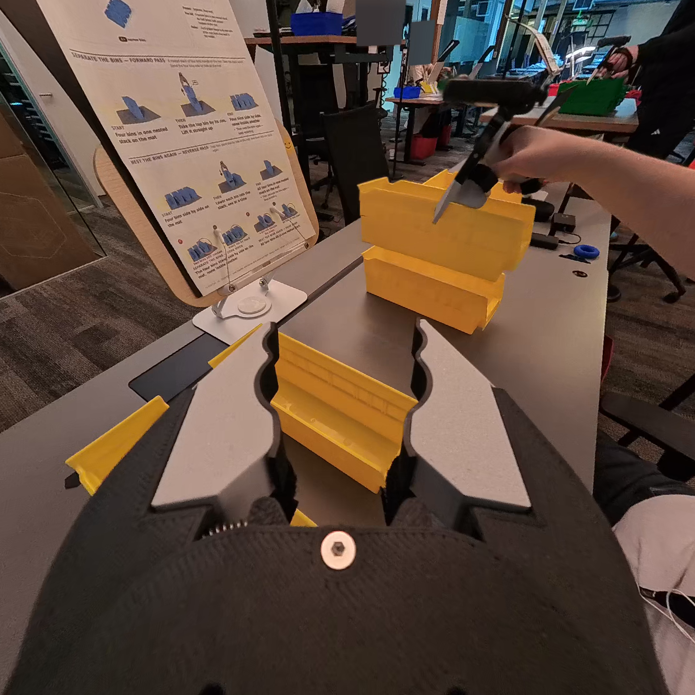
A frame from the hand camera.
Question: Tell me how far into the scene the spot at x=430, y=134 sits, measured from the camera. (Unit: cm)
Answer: about 441.8 cm

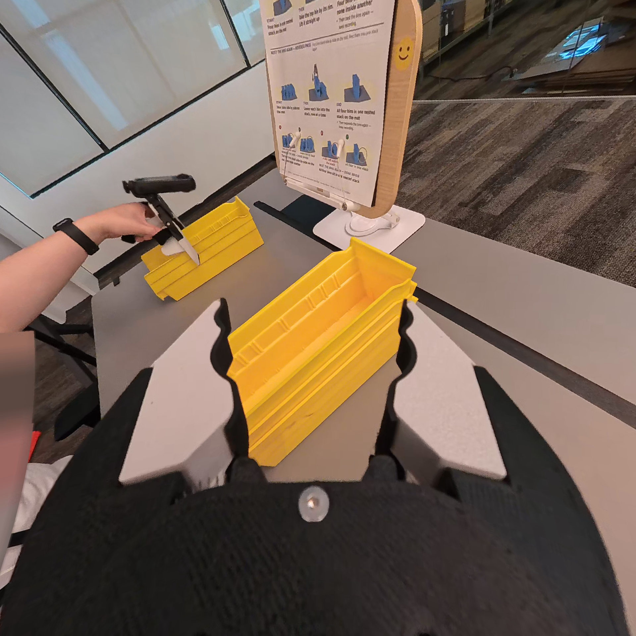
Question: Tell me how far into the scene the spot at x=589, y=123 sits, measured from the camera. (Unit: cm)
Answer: about 165.3 cm

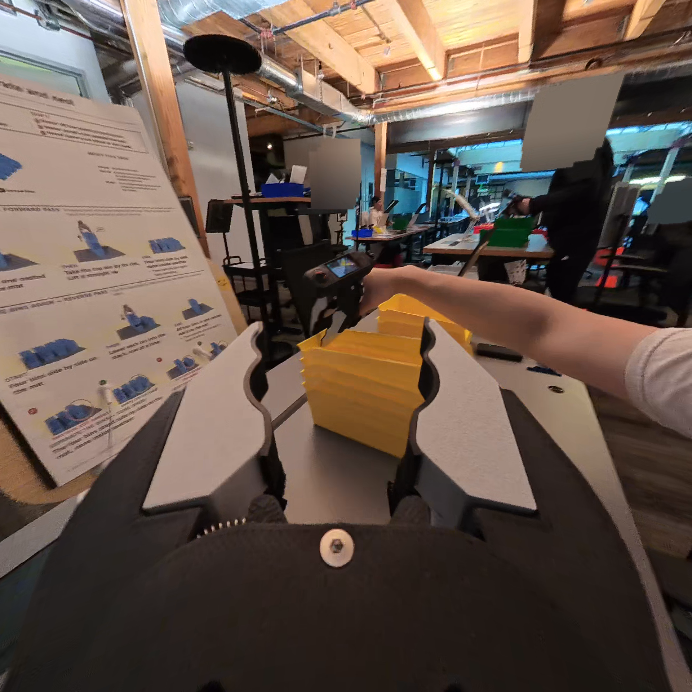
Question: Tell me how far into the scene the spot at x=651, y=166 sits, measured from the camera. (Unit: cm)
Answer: about 484.2 cm

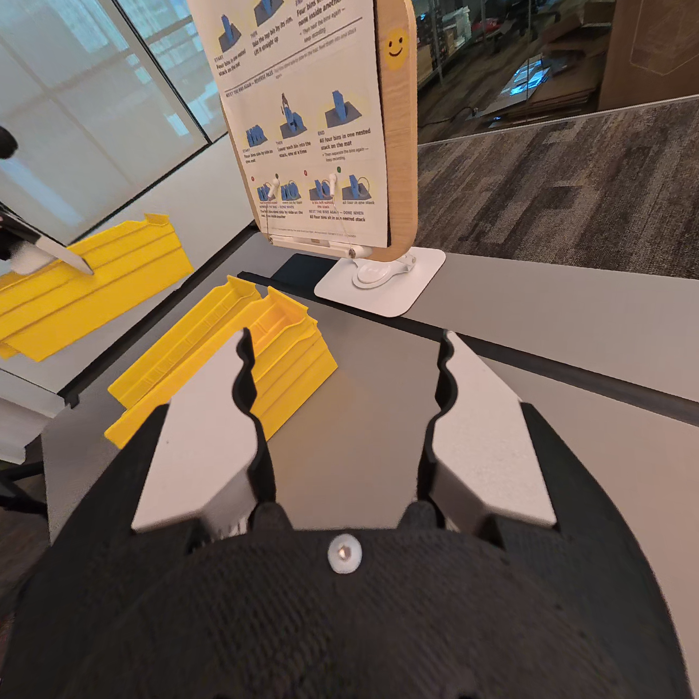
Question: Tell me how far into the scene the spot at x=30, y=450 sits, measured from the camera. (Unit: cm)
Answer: about 213.5 cm

